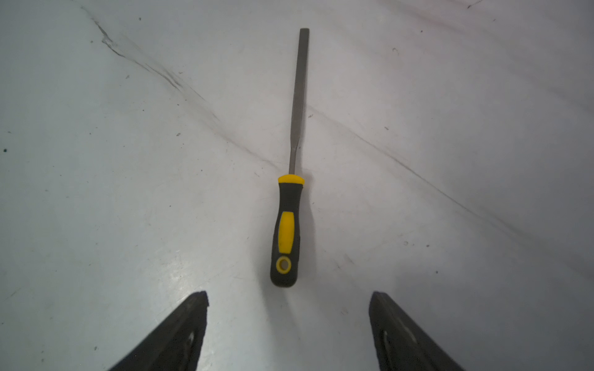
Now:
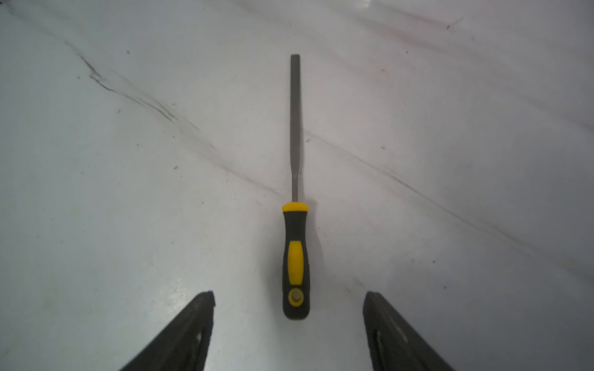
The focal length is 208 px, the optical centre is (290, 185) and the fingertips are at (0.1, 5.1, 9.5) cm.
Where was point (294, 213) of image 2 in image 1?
[289, 185]
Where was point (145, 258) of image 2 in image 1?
[143, 219]
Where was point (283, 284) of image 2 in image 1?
[272, 252]
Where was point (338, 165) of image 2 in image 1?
[339, 142]
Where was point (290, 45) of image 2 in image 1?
[300, 19]
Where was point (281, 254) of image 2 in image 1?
[273, 223]
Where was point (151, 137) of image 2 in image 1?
[156, 103]
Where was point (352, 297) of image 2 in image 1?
[341, 273]
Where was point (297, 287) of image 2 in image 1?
[286, 255]
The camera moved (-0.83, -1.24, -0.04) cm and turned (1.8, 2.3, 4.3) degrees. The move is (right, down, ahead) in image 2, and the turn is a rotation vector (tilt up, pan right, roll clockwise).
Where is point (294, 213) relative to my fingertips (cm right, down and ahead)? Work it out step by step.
In image 1: (289, 185)
Lens distortion: small
Without the rotation = (289, 185) rotated by (-1.8, -2.3, -4.3) degrees = (281, 192)
Shift in y = 192 - 213 = -21 px
Pixels from centre = 192 - 185 = 7 px
Depth = (focal length * move down - pixels from centre * move ahead) / shift = (208 * (-1.24) - 7 * (-0.04)) / (-21) = (-257.92 - (-0.28)) / (-21) = -257.64 / (-21) = 12.3 cm
Right of the camera ≈ 0.3 cm
Down from the camera ≈ 1.5 cm
From the fingertips = (right, down, depth) - fingertips = (0.3, 1.5, 12.3) - (0.1, 5.1, 9.5) = (0.2, -3.6, 2.8) cm
Is that point where the fingertips would close? no
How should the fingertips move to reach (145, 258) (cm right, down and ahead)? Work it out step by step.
In image 1: (143, 219)
Lens distortion: small, but non-square pixels can throw off triangulation
Depth ≈ 14.2 cm
Right of the camera ≈ -9.9 cm
Down from the camera ≈ 4.7 cm
From the fingertips = (right, down, depth) - fingertips = (-9.9, 4.7, 14.2) - (0.1, 5.1, 9.5) = (-10.0, -0.4, 4.7) cm
Is that point where the fingertips would close? no
